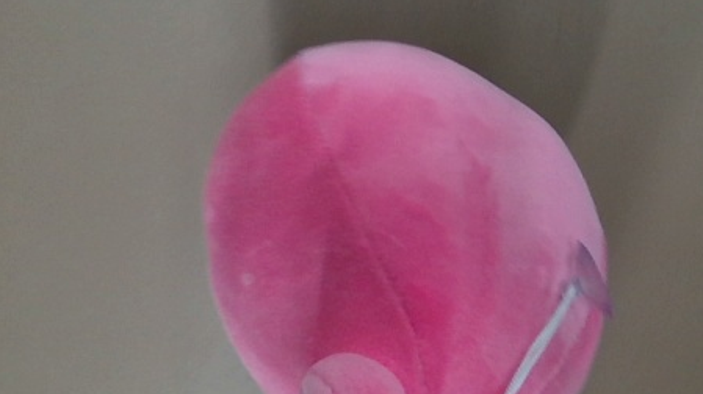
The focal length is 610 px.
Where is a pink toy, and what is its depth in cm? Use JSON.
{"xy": [410, 254], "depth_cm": 17.7}
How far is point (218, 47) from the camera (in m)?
0.304
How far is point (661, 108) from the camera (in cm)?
33.7
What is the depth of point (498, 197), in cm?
18.5
